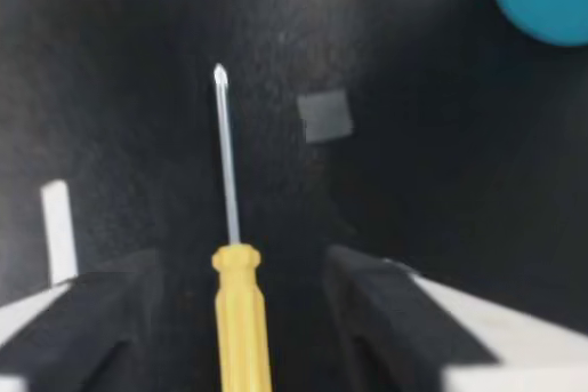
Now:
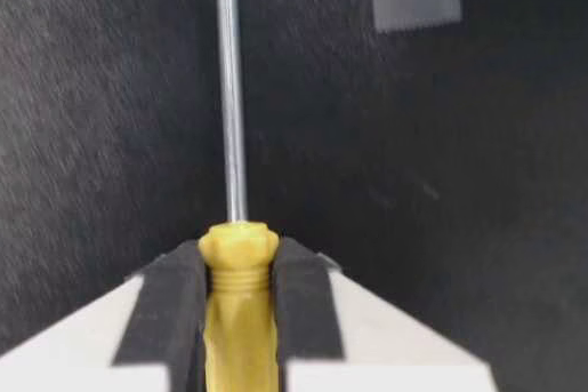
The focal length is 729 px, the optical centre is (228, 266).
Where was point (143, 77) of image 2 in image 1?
[178, 174]
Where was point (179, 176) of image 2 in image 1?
[201, 228]
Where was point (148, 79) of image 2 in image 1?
[181, 175]
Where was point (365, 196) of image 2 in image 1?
[311, 233]
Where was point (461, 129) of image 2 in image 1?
[363, 192]
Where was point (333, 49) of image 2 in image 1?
[284, 153]
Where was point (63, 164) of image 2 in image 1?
[133, 225]
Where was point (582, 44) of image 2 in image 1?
[425, 141]
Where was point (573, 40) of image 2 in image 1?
[420, 140]
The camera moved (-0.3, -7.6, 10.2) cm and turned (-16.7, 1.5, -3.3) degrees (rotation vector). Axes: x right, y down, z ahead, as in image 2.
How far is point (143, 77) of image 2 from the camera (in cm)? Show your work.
Match in image 1: (178, 174)
Lens distortion: small
With the camera's turn undone = (178, 174) rotated by (16.7, -1.5, 3.3) degrees = (166, -61)
Disparity in y = -61 - 77 = -138 px
Pixels from centre = -61 - 266 = -327 px
Depth = (focal length × move down - pixels from centre × move ahead) / disparity = (729 × (-7.6) - (-327) × 10.2) / (-138) = (-5540.4 - (-3335.4)) / (-138) = -2205 / (-138) = 16.0 cm
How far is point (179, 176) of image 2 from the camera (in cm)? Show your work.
Match in image 1: (201, 228)
Lens distortion: small
With the camera's turn undone = (201, 228) rotated by (16.7, -1.5, 3.3) degrees = (188, 3)
Disparity in y = 3 - 176 = -173 px
Pixels from centre = 3 - 266 = -263 px
Depth = (focal length × move down - pixels from centre × move ahead) / disparity = (729 × (-7.6) - (-263) × 10.2) / (-173) = (-5540.4 - (-2682.6)) / (-173) = -2857.8 / (-173) = 16.5 cm
